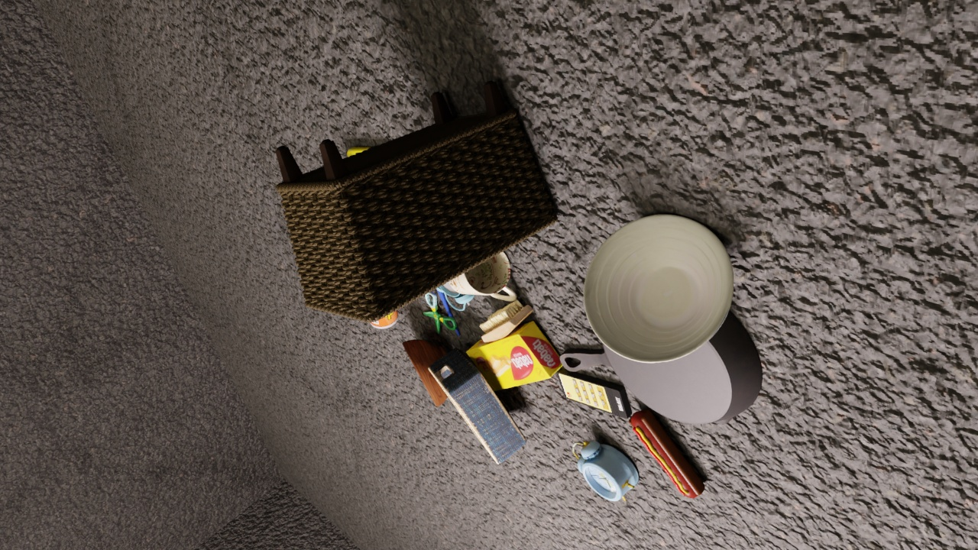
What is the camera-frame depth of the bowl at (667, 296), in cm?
82.5
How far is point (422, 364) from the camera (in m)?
1.39
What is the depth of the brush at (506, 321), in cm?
116.4
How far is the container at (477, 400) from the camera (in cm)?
131.2
